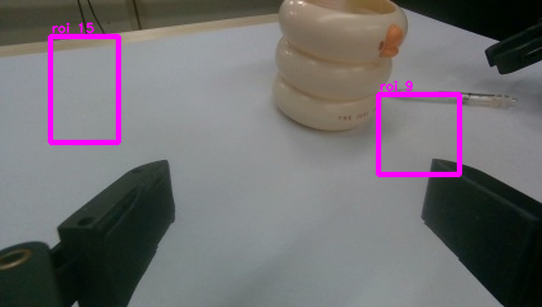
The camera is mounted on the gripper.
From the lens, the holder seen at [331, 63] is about 21.0 centimetres away.
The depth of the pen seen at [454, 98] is 31.4 centimetres.
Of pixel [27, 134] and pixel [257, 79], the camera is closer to pixel [27, 134].
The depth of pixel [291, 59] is 22.4 centimetres.
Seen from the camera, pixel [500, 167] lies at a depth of 23.8 centimetres.
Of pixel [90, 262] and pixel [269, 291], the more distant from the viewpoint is pixel [269, 291].
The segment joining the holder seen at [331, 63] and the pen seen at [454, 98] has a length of 19.3 centimetres.
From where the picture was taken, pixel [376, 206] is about 19.5 centimetres away.
